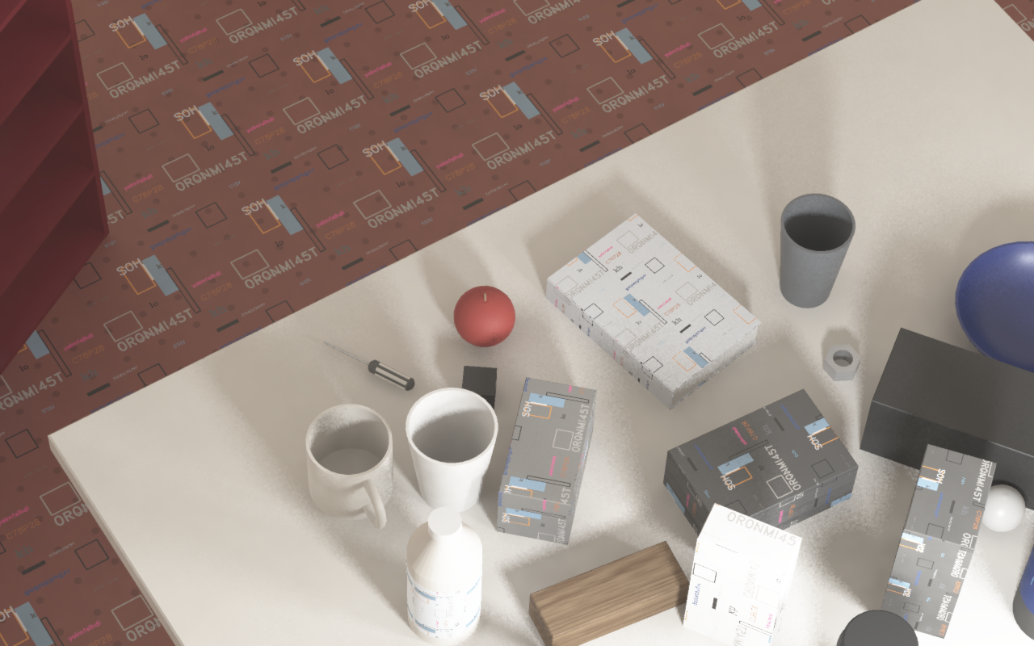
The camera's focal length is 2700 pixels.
distance from point <93, 484> to the mug at pixel <350, 463> is roughly twenty-five centimetres
Along the camera's viewing axis, the box at pixel <546, 461> is two hundred fifty-six centimetres out.
The 3D distance between point <691, 450> and the box at pixel <546, 461> comes to fourteen centimetres.
The camera is separated from the mug at pixel <350, 463> by two hundred sixty-four centimetres.
In this image, the depth of point <795, 476> is roughly two hundred fifty-eight centimetres.
